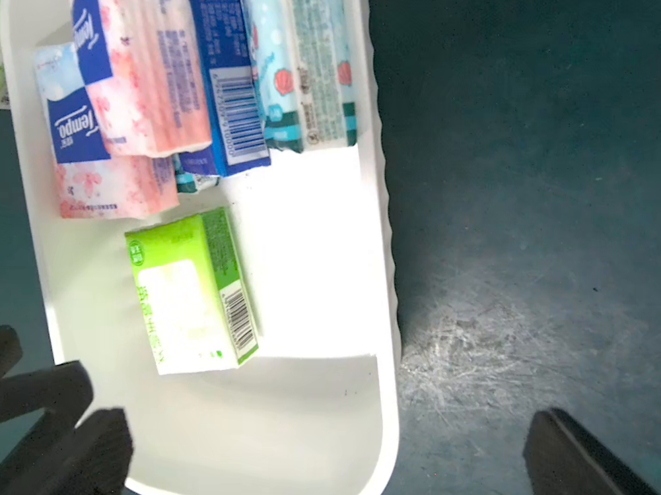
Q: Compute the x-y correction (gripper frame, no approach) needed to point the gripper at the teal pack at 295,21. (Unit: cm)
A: Left: 1 cm, up: 7 cm
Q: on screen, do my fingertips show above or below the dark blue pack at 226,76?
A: Below
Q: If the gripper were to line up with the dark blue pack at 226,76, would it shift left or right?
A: Left
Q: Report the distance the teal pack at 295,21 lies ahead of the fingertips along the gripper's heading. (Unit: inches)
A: Roughly 3 in
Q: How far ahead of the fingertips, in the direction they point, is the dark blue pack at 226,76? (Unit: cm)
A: Roughly 12 cm
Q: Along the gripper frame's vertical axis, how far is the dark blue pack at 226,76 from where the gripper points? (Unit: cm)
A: Up: 5 cm
